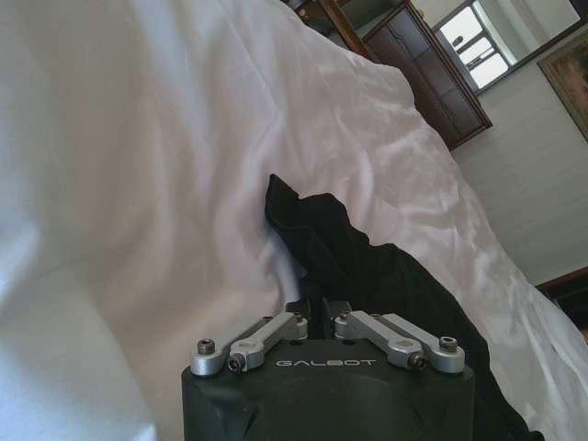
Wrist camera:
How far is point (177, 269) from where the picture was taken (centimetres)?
approximately 16.6 centimetres
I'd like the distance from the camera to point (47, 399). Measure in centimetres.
approximately 9.8 centimetres
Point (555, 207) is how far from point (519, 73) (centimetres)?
approximately 117.3 centimetres
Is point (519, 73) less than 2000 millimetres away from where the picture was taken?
no
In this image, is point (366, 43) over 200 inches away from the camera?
no
